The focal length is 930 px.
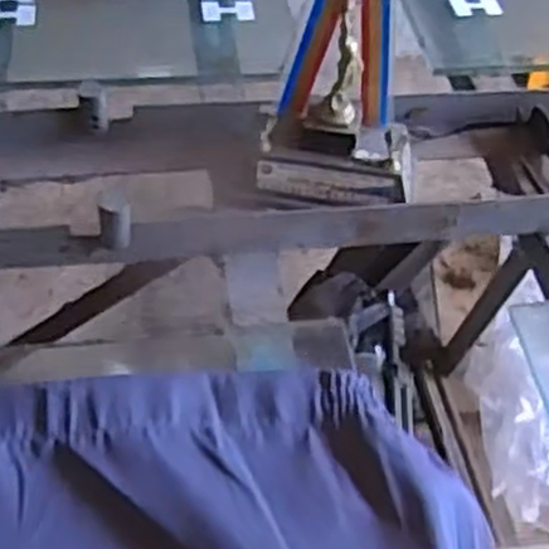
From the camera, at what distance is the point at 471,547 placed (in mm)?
685

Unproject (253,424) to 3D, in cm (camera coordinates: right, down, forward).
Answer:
(-1.5, 11.2, 71.0)

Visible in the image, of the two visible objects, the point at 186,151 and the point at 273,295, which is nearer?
the point at 273,295

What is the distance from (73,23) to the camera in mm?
1063

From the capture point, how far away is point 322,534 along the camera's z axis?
65.3 cm

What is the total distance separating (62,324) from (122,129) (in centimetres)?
23.6

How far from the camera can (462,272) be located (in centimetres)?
211.8

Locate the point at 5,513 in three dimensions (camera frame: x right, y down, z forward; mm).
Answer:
(-183, 162, 659)

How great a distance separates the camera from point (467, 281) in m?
2.114

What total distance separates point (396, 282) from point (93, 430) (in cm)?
103.1

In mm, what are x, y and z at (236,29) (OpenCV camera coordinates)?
(-45, -287, 1071)

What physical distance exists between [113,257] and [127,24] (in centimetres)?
36.7

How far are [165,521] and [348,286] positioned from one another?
979 millimetres

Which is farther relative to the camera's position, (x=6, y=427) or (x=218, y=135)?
(x=218, y=135)

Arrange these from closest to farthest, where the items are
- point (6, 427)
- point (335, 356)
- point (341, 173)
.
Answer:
point (6, 427) → point (335, 356) → point (341, 173)

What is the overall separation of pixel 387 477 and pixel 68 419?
0.774 ft

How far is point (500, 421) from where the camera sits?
5.219 ft

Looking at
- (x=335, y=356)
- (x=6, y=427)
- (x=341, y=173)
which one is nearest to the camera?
(x=6, y=427)

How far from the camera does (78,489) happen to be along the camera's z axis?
670mm

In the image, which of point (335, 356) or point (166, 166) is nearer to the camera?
point (335, 356)

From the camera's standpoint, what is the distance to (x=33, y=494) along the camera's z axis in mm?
669

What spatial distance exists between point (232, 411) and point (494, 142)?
442 mm

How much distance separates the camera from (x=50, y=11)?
42.20 inches
